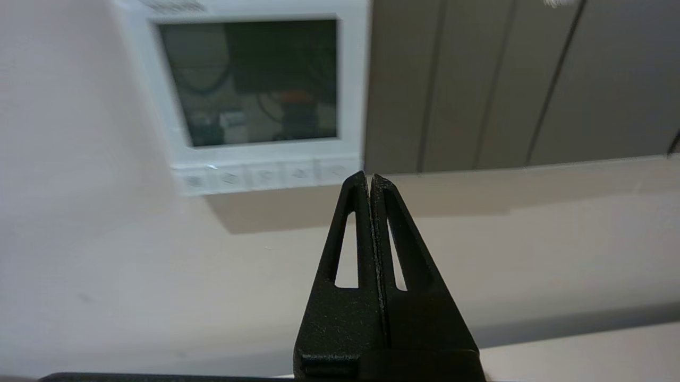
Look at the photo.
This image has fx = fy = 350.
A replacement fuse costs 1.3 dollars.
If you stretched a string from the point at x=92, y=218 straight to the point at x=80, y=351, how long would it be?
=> 5.5 inches
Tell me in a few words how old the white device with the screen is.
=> Can't tell from the photo
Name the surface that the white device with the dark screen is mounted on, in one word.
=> Wall
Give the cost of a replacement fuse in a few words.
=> 1.3 dollars
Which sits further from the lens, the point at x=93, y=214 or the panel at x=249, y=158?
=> the point at x=93, y=214
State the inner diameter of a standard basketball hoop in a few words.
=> 18 inches (about 46 cm)
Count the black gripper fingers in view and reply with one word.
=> Two
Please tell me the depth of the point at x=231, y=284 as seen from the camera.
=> 9.3 inches
